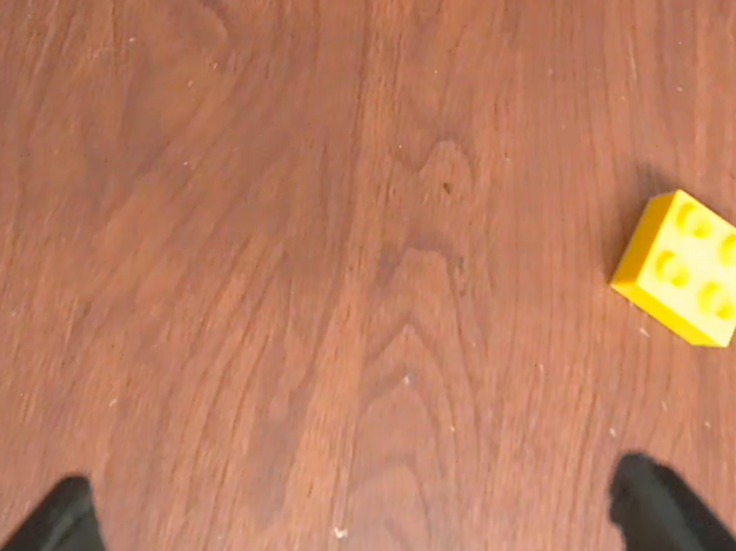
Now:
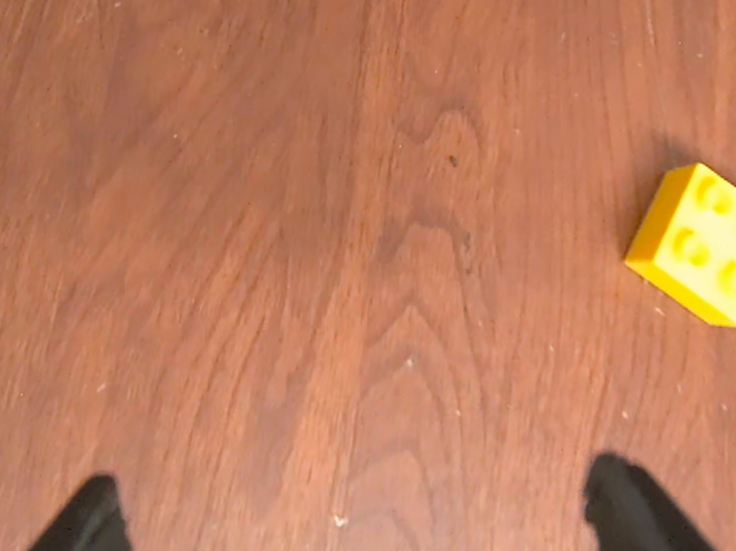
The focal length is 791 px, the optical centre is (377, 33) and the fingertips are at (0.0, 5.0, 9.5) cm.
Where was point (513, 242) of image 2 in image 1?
[504, 265]
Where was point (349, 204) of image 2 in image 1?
[349, 228]
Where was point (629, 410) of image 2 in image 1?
[616, 427]
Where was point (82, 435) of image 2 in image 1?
[95, 448]
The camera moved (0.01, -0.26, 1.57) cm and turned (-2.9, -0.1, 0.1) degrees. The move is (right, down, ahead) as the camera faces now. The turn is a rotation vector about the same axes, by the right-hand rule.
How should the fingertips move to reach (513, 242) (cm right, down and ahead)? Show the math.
In image 1: (504, 265)
Lens distortion: small, but non-square pixels can throw off triangulation
Depth by eye ~ 23.5 cm
Right of the camera ~ 4.0 cm
Down from the camera ~ 5.8 cm
From the fingertips = (right, down, depth) - fingertips = (4.0, 5.8, 23.5) - (0.0, 5.0, 9.5) = (4.0, 0.8, 14.0) cm
If I closed now, would that point be between the fingertips? no
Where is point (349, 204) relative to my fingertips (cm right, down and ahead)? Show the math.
In image 1: (349, 228)
Lens distortion: small, but non-square pixels can throw off triangulation
Depth by eye ~ 23.0 cm
Right of the camera ~ -0.8 cm
Down from the camera ~ 4.7 cm
From the fingertips = (right, down, depth) - fingertips = (-0.8, 4.7, 23.0) - (0.0, 5.0, 9.5) = (-0.8, -0.3, 13.5) cm
If I closed now, would that point be between the fingertips? no
